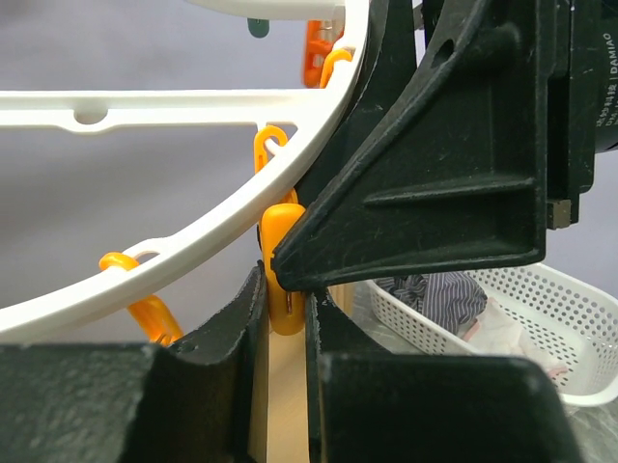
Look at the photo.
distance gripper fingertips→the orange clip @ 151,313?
roughly 2.1in
